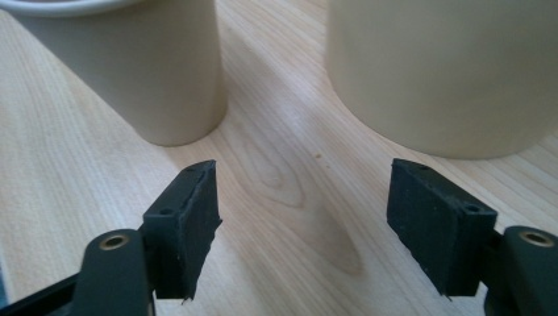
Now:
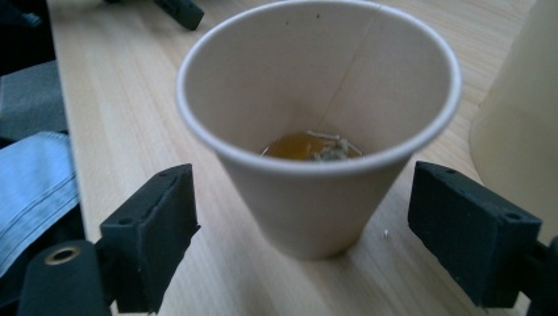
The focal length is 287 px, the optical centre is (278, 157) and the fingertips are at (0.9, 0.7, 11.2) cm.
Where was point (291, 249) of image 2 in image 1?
[159, 133]
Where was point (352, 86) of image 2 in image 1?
out of view
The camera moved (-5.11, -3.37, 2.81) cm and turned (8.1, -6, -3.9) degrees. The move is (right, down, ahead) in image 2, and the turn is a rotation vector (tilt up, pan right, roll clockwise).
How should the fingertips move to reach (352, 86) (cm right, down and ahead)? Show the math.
In image 1: out of view, so can't triangulate
Depth ≈ 12.0 cm
Right of the camera = (x - centre x) · depth / focal length = (352 - 278) · 12.0 / 287 = 3.1 cm
Down from the camera = (y - centre y) · depth / focal length = (86 - 157) · 12.0 / 287 = -3.0 cm
From the fingertips = (right, down, depth) - fingertips = (3.1, -3.0, 12.0) - (0.9, 0.7, 11.2) = (2.2, -3.7, 0.8) cm
Between the fingers? no
